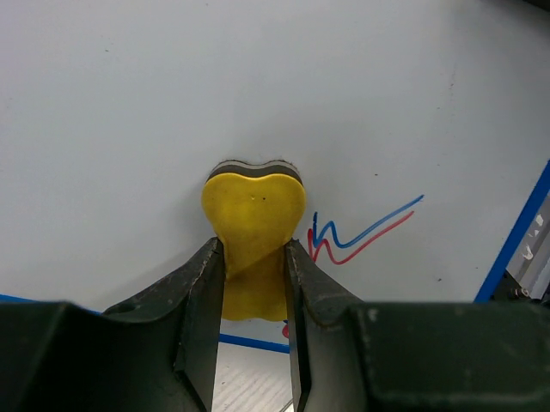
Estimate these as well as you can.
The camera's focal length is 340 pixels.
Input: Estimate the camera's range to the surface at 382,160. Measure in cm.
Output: Approximately 13.7 cm
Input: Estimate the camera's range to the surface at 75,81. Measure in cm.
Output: Approximately 12.9 cm
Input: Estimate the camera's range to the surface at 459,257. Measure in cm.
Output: Approximately 15.4 cm
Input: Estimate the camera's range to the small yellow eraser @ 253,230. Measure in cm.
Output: Approximately 13.2 cm
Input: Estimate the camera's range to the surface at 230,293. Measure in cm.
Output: Approximately 8.6 cm
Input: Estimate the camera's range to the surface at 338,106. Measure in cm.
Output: Approximately 12.8 cm
